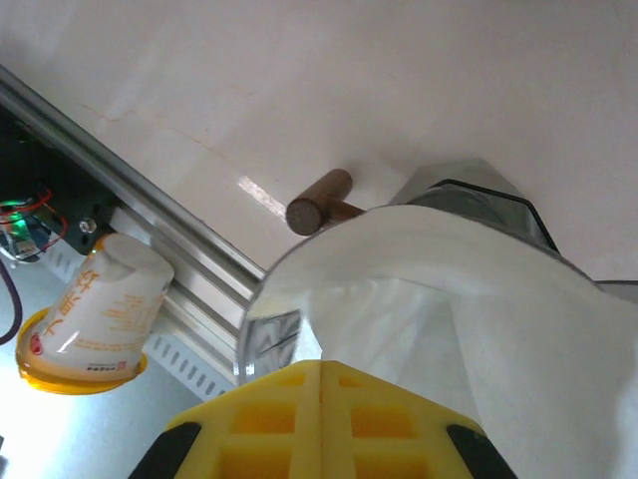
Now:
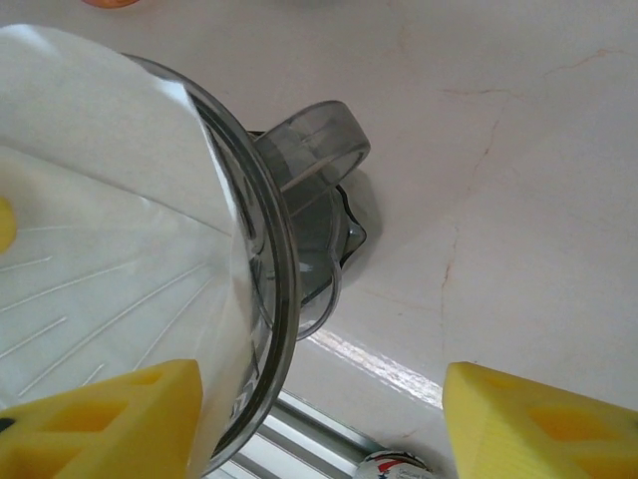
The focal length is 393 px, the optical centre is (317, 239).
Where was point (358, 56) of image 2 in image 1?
[558, 65]
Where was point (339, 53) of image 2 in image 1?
[536, 57]
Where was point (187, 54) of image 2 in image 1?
[355, 24]
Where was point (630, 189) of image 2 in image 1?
out of view
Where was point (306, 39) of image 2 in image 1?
[500, 33]
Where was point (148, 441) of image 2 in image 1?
on the gripper
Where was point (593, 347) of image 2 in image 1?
out of view
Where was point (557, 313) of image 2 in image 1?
out of view
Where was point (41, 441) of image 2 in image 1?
on the gripper
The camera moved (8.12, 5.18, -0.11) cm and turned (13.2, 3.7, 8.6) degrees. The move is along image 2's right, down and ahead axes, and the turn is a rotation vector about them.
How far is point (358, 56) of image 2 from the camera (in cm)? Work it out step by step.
In image 1: (558, 65)
Lens distortion: small
Without the rotation = (558, 65) rotated by (-13.2, -3.7, -8.6) degrees = (489, 141)
Shift in x = 489 - 358 = 131 px
Pixels from centre = 489 - 317 = 172 px
Depth = (focal length * move right - pixels from centre * move ahead) / shift = (393 * 8.12 - 172 * (-0.11)) / 131 = (3191.16 - (-18.92)) / 131 = 3210.08 / 131 = 24.5 cm
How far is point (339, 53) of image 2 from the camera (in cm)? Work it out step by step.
In image 1: (536, 57)
Lens distortion: small
Without the rotation = (536, 57) rotated by (-13.2, -3.7, -8.6) degrees = (468, 137)
Shift in x = 468 - 339 = 129 px
Pixels from centre = 468 - 317 = 151 px
Depth = (focal length * move right - pixels from centre * move ahead) / shift = (393 * 8.12 - 151 * (-0.11)) / 129 = (3191.16 - (-16.61)) / 129 = 3207.77 / 129 = 24.9 cm
